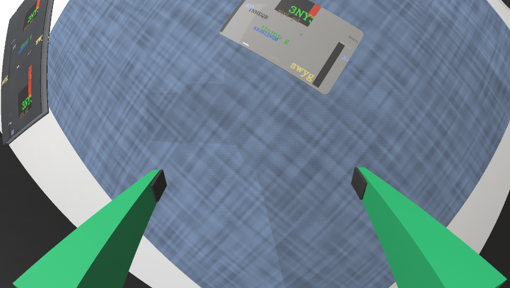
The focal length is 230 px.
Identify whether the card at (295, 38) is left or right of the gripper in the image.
The card at (295, 38)? right.
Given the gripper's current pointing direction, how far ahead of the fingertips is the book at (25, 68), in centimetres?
Around 10.7cm forward.
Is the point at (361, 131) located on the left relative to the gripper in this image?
no
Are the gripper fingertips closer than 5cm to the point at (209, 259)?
no
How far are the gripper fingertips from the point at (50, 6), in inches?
About 13.4in straight-line.
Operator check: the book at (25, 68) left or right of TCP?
Left, judging by the image.
